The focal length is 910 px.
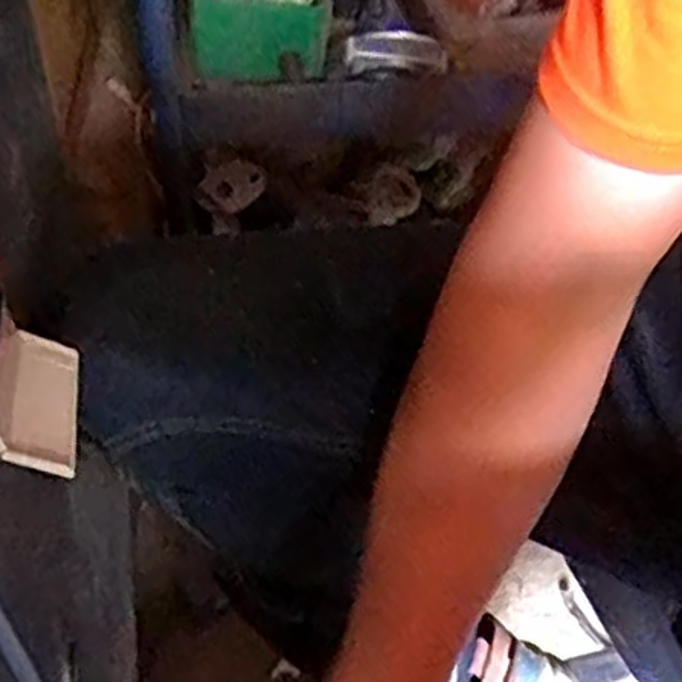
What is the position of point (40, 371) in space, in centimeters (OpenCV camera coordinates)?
(-14.5, 1.5, 45.1)

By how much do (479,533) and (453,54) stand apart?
1.473 feet

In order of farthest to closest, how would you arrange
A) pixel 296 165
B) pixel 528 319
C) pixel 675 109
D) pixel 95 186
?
1. pixel 296 165
2. pixel 95 186
3. pixel 528 319
4. pixel 675 109

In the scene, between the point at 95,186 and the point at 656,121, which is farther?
the point at 95,186

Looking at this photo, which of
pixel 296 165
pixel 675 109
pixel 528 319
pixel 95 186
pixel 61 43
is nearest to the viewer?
pixel 675 109

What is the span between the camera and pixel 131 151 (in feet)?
2.661

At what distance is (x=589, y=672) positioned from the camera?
2.543ft

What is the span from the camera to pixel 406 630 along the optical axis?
41.1 cm

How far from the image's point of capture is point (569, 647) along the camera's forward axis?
3.017 feet

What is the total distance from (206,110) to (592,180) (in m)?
0.453

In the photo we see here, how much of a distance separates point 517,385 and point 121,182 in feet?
1.712

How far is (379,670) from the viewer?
0.411m

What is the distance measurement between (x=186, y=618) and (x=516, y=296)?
62.9cm

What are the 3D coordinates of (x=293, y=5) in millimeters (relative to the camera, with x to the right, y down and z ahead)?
(-37, -264, 721)

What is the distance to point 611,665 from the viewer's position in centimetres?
77.7

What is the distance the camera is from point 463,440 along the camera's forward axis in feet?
1.296

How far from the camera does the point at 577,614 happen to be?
0.923m

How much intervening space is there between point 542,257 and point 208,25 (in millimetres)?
462

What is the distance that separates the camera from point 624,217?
354 millimetres

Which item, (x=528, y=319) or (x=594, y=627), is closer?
(x=528, y=319)

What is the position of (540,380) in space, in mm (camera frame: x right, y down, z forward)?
(87, 17, 391)

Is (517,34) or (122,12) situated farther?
(122,12)

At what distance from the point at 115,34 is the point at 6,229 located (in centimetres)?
40.6
